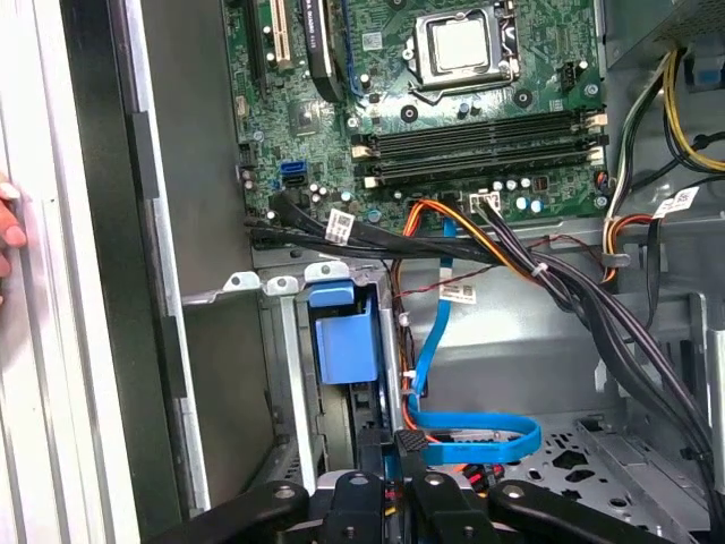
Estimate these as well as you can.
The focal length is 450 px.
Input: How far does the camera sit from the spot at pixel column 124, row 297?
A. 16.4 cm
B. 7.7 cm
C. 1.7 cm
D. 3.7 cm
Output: A.
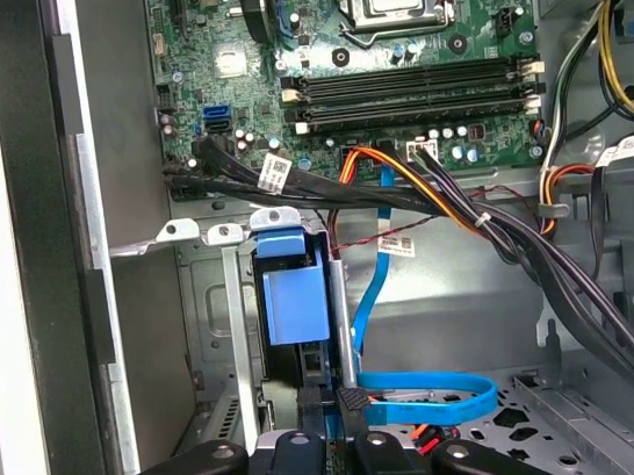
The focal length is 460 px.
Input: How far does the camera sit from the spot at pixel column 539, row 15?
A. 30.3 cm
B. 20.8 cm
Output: A.
